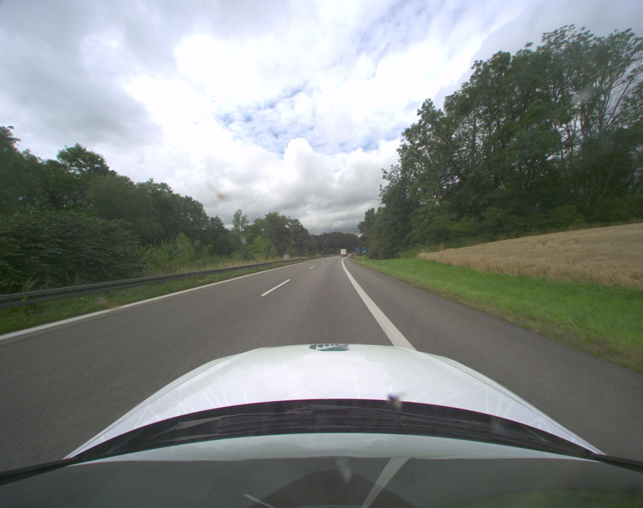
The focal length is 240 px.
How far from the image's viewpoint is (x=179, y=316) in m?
6.13

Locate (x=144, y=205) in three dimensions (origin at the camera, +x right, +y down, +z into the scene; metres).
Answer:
(-21.62, -5.60, 28.70)

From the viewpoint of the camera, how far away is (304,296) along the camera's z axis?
882 cm

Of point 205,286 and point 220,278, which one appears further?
point 220,278

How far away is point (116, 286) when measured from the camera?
27.4 ft

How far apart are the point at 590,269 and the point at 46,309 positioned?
16.6 m

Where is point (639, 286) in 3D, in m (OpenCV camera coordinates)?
(8.92, 0.95, 6.85)

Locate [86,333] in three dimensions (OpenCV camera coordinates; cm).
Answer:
(-480, 161, 483)

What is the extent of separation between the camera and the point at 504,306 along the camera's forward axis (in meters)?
6.19

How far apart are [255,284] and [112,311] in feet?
20.5

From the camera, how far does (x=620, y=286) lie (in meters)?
6.96

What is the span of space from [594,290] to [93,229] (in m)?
19.4

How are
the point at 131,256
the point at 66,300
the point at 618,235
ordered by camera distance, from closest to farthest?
the point at 66,300, the point at 131,256, the point at 618,235

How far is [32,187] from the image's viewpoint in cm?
2850

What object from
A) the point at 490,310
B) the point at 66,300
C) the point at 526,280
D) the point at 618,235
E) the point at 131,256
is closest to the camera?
the point at 490,310

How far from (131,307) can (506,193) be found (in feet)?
116

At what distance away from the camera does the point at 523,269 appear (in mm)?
10964

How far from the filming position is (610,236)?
53.8ft

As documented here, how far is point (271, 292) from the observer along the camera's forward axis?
9808 mm

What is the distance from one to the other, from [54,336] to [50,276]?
5.24m

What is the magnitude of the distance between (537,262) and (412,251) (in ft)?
67.5

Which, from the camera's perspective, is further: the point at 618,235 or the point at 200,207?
the point at 200,207

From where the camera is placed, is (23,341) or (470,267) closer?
(23,341)
